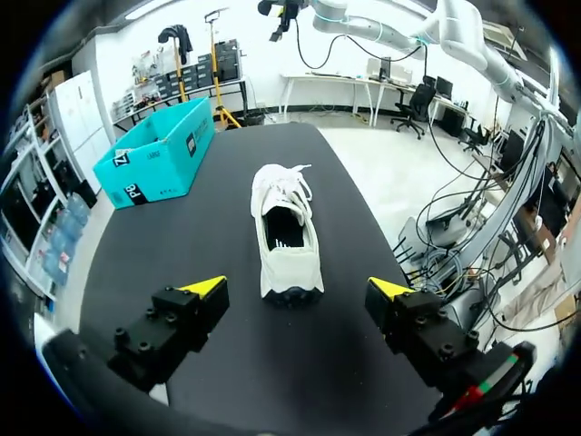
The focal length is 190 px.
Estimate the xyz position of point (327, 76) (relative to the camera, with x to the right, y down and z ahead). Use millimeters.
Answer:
(409, -1841, 2117)

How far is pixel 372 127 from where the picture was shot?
105.00 inches

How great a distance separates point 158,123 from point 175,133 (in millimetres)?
421

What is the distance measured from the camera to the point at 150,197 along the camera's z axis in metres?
0.389

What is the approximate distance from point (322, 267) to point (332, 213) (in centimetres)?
12.2

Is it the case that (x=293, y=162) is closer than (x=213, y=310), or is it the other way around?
(x=213, y=310)

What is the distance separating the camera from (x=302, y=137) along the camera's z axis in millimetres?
620

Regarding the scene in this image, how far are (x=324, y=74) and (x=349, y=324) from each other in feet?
9.697

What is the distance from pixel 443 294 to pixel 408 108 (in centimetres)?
288.2

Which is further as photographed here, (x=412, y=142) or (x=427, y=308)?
(x=412, y=142)

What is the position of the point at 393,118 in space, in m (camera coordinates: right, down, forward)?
(1.730, -1.675, 2.832)

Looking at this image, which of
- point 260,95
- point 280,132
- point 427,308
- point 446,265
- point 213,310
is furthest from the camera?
point 260,95

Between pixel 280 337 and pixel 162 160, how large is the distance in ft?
1.340

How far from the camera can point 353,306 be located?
0.250m

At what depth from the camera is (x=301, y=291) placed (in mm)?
207

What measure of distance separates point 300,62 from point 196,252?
3173 mm

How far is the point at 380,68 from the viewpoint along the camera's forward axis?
2266mm

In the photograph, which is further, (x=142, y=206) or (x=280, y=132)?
(x=280, y=132)

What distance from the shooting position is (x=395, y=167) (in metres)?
1.887

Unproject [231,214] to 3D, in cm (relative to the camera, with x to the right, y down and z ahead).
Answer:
(-13.5, 0.6, 37.4)

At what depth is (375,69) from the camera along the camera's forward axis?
246.3cm

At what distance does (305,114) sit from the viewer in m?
2.957

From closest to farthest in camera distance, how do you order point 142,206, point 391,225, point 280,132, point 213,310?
point 213,310 < point 142,206 < point 280,132 < point 391,225
